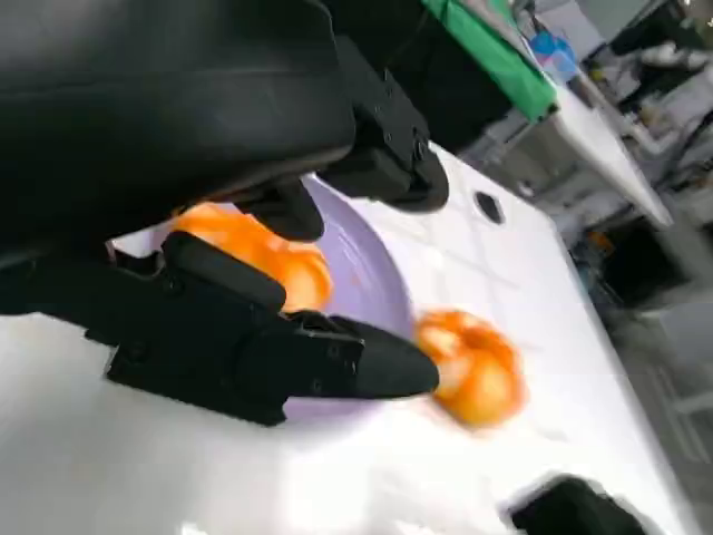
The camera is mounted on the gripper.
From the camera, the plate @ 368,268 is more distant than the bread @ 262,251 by 108 millimetres.
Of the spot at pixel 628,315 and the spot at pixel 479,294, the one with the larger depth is the spot at pixel 628,315.
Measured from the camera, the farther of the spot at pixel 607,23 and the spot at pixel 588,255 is the spot at pixel 588,255.
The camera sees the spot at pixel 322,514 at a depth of 249 millimetres.
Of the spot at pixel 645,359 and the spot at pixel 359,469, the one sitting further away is the spot at pixel 645,359.
